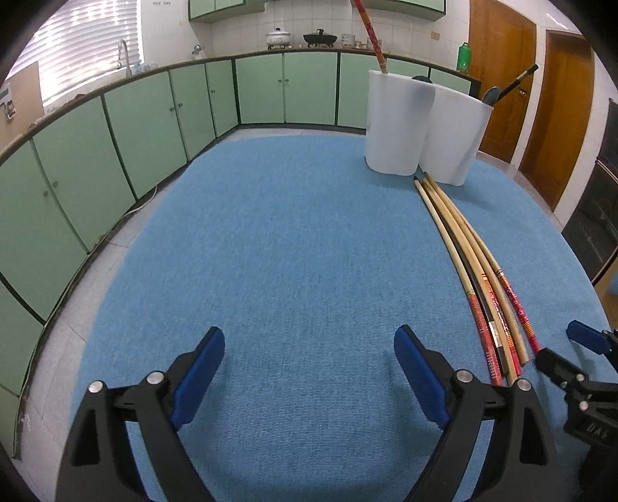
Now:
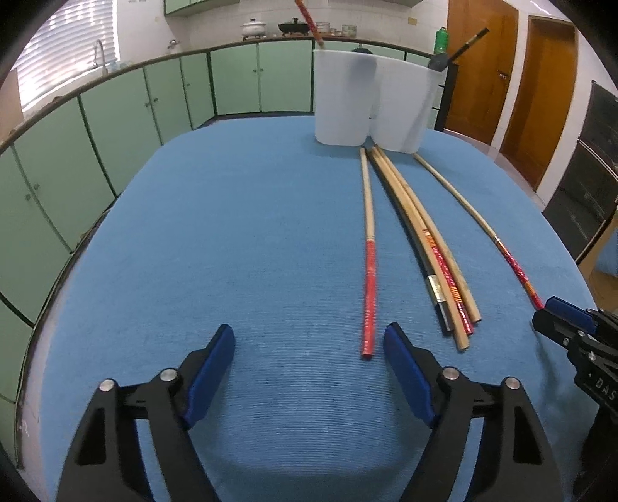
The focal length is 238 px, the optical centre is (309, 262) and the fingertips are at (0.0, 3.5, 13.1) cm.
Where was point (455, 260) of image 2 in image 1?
[510, 306]
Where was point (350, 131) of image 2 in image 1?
[403, 160]
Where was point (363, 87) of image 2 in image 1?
[420, 117]
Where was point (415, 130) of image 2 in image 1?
[465, 163]
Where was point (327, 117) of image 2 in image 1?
[381, 145]
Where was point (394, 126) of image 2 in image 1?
[446, 158]
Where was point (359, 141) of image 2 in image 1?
[411, 170]
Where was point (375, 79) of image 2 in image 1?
[432, 109]
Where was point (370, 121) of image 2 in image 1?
[421, 151]
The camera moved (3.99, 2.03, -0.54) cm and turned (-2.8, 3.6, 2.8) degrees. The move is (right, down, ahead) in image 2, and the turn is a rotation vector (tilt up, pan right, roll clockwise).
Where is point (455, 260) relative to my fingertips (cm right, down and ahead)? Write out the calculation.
Match in image 1: (510, 306)
Lens distortion: too large to triangulate
Depth by eye ≈ 15.6 cm
Right of the camera ≈ 11.2 cm
Down from the camera ≈ -0.2 cm
Offset = (right, down, depth) − fingertips = (11.2, -0.2, 15.6) − (0.0, 3.5, 13.1) = (11.2, -3.7, 2.5) cm
Between the fingers? no
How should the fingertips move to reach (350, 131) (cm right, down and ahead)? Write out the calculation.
Match in image 1: (403, 160)
Lens distortion: too large to triangulate
Depth by eye ≈ 24.9 cm
Right of the camera ≈ 4.9 cm
Down from the camera ≈ -15.6 cm
Offset = (right, down, depth) − fingertips = (4.9, -15.6, 24.9) − (0.0, 3.5, 13.1) = (4.9, -19.1, 11.8) cm
Between the fingers? no
